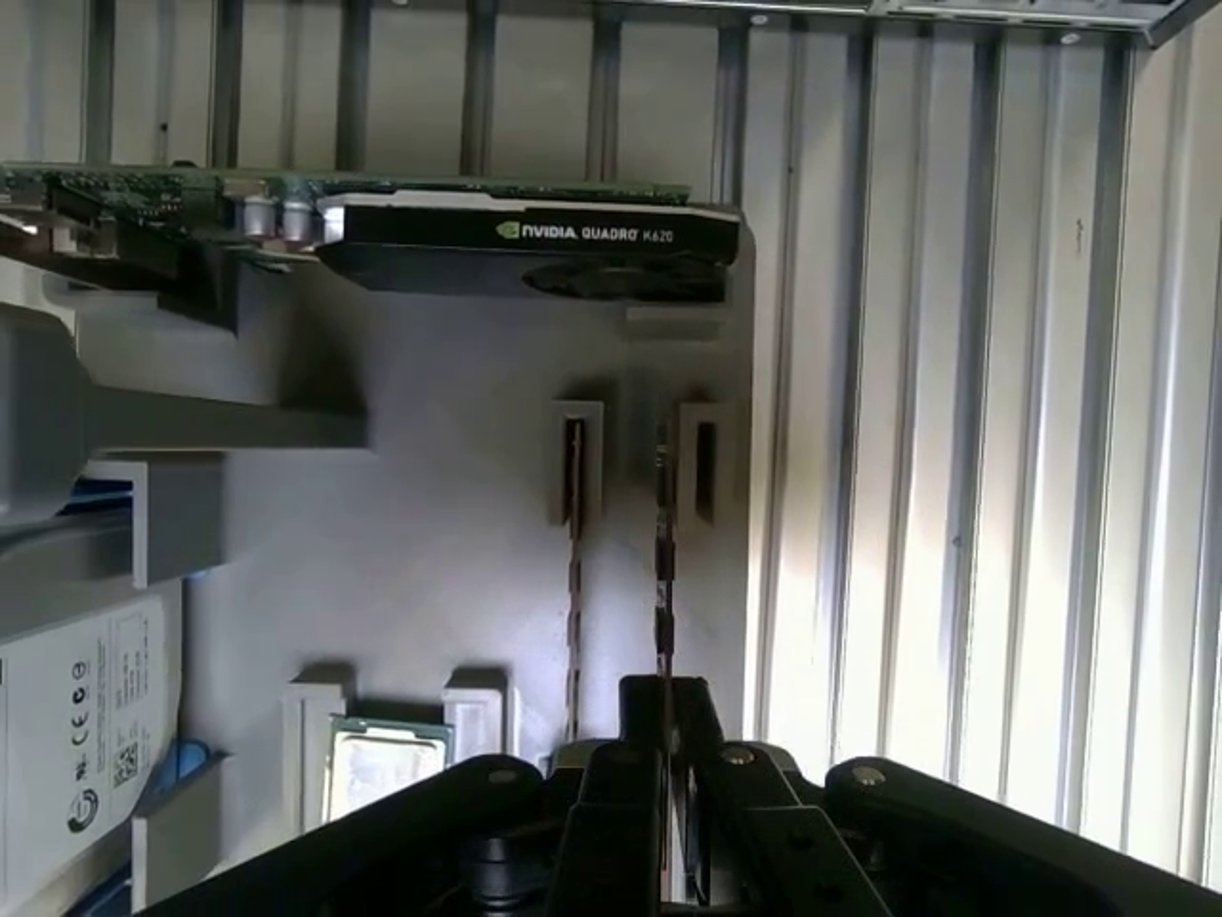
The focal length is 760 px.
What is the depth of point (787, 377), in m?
0.232
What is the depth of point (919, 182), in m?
0.229
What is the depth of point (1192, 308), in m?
0.232
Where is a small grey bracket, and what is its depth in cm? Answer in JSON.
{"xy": [707, 425], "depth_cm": 22.7}
